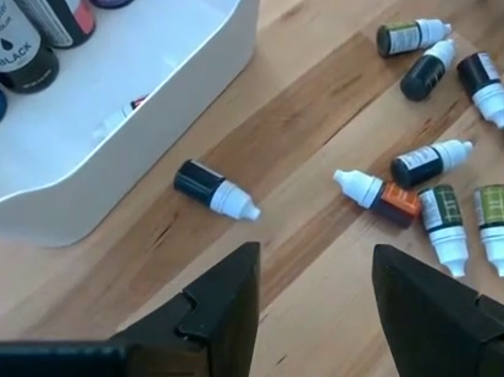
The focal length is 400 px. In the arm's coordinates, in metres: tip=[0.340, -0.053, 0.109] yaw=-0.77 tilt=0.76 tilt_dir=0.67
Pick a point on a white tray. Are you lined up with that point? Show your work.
White tray: pixel (44, 203)
Where the gripper would land if lowered straight down: (283, 309)
Error right in the image ≈ -0.104 m
Error up in the image ≈ 0.034 m
Image right, in the arm's axes = (cos(yaw), sin(yaw)) = (cos(-0.77), sin(-0.77)) = (0.718, -0.696)
Image up, in the arm's axes = (-sin(yaw), cos(yaw)) = (0.696, 0.718)
Move = error right × image right + error up × image up = -0.104 × (0.718, -0.696) + 0.034 × (0.696, 0.718) = (-0.051, 0.097) m
Goal = tip + move = (0.340, -0.053) + (-0.051, 0.097) = (0.289, 0.044) m
Length of the move = √((-0.051)² + 0.097²) = 0.110 m
Lined up (within 0.02 m)? 0.110 ≥ 0.02, so no
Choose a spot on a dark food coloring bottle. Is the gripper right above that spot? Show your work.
Dark food coloring bottle: pixel (380, 197)
Where the gripper would land if lowered straight down: (283, 309)
Error right in the image ≈ 0.050 m
Error up in the image ≈ 0.057 m
Image right, in the arm's axes = (cos(yaw), sin(yaw)) = (cos(-0.77), sin(-0.77)) = (0.718, -0.696)
Image up, in the arm's axes = (-sin(yaw), cos(yaw)) = (0.696, 0.718)
Move = error right × image right + error up × image up = 0.050 × (0.718, -0.696) + 0.057 × (0.696, 0.718) = (0.076, 0.006) m
Goal = tip + move = (0.340, -0.053) + (0.076, 0.006) = (0.416, -0.047) m
Length of the move = √(0.076² + 0.006²) = 0.076 m
Lined up (within 0.02 m)? 0.076 ≥ 0.02, so no
